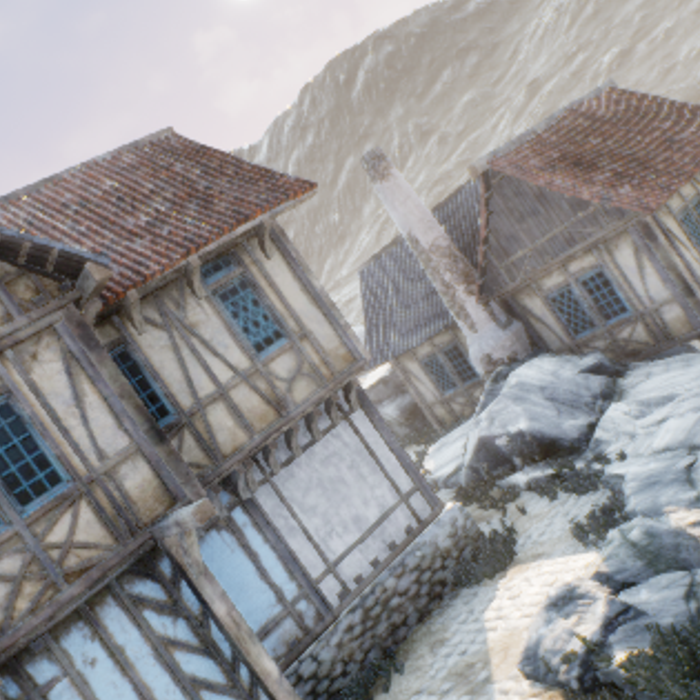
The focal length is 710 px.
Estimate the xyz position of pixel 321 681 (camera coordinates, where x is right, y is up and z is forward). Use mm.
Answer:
(-456, -5043, 10419)

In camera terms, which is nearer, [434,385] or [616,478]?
[616,478]

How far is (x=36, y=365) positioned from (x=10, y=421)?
0.78 meters

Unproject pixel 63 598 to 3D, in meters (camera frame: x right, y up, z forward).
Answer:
(-3.23, -2.81, 7.40)

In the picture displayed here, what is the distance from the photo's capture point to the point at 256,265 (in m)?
12.0

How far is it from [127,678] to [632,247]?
561 inches

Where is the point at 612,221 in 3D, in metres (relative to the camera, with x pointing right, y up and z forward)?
(5.57, 2.72, 17.06)

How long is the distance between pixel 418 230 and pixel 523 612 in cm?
1165

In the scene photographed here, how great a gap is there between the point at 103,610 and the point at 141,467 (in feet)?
5.79

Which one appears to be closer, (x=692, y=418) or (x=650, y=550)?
(x=650, y=550)

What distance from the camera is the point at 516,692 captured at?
855 cm

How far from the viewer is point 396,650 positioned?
1130 centimetres

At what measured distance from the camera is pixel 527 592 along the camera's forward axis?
35.1 feet

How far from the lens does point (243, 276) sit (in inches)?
463

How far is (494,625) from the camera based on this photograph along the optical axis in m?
10.3

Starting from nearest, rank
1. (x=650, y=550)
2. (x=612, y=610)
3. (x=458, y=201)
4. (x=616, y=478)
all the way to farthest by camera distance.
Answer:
1. (x=612, y=610)
2. (x=650, y=550)
3. (x=616, y=478)
4. (x=458, y=201)

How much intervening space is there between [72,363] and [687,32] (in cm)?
6878

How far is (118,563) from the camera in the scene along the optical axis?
7.96m

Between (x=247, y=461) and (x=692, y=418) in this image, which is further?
(x=692, y=418)

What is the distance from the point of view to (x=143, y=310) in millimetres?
10542

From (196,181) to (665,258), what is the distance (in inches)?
410

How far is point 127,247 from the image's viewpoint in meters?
11.0

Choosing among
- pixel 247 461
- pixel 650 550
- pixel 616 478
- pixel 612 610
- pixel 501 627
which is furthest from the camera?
pixel 616 478
